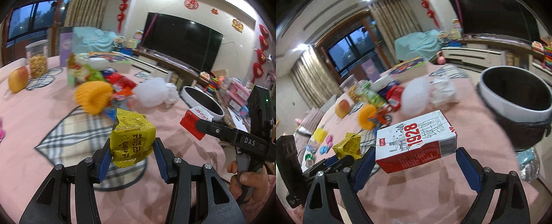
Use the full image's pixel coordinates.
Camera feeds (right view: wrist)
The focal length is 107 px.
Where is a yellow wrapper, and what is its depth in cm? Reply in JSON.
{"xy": [348, 146], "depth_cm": 14.7}
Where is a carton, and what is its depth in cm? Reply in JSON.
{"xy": [415, 136], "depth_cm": 10.3}
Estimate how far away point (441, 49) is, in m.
1.627
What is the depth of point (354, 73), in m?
3.219
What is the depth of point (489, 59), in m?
0.917
